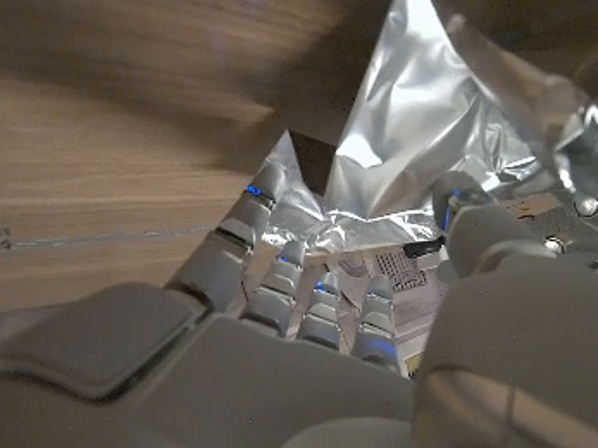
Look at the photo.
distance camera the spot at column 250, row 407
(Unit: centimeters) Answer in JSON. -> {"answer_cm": 6.0}
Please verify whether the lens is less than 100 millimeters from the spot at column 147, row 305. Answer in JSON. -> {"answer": true}
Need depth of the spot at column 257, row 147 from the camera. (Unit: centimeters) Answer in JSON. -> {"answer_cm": 22.7}
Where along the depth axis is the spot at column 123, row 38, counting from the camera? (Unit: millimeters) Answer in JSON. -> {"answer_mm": 135}
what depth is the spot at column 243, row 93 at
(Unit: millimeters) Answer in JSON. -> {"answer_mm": 176}
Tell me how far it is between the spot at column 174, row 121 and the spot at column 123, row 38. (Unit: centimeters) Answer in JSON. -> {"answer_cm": 5.1}
